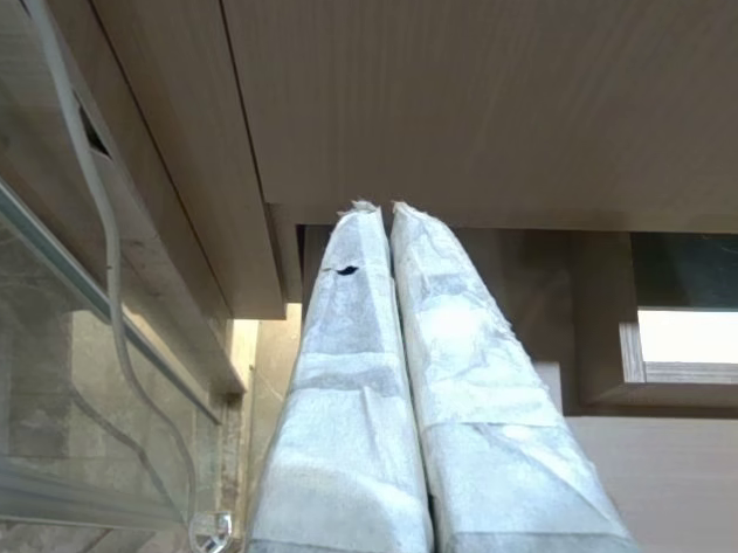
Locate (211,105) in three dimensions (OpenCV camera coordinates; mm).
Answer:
(-77, -82, 358)

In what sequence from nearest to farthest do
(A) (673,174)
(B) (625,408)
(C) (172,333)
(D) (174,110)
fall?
(D) (174,110) < (A) (673,174) < (C) (172,333) < (B) (625,408)

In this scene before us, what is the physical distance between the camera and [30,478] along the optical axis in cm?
31.6

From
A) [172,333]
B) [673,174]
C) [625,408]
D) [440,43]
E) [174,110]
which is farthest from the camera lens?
[625,408]

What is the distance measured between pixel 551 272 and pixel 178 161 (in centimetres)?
37.5

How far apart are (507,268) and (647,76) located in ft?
1.14

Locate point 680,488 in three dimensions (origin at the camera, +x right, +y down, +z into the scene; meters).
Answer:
(0.247, 0.169, 0.620)

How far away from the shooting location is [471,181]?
443 mm

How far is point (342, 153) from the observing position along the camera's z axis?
41.0 centimetres

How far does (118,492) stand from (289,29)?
0.949ft

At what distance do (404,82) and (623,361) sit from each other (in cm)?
31.2

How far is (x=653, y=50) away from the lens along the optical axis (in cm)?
31.8

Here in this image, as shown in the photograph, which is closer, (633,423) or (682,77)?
(682,77)

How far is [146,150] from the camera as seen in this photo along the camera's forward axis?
377mm

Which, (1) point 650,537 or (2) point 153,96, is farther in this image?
(1) point 650,537

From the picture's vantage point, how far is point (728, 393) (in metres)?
0.57

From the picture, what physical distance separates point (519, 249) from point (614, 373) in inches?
5.90

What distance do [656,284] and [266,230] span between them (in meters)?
0.37

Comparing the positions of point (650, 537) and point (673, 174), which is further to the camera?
point (650, 537)

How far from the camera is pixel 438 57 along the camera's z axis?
32.3cm

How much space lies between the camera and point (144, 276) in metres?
0.45

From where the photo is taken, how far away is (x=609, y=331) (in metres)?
0.58

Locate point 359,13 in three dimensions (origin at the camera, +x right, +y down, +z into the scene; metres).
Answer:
(-0.005, -0.103, 0.293)
